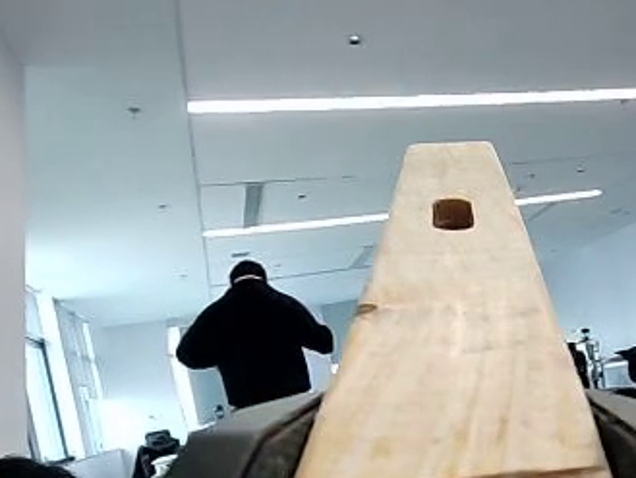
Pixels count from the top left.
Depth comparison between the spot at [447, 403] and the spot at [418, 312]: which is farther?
The spot at [418, 312]
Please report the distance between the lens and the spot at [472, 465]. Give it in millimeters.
Roughly 69 mm
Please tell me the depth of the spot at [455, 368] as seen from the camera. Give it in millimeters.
Roughly 87 mm
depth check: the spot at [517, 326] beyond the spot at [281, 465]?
Yes
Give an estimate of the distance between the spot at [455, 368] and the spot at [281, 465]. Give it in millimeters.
Roughly 31 mm
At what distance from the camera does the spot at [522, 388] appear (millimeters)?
Roughly 81 mm
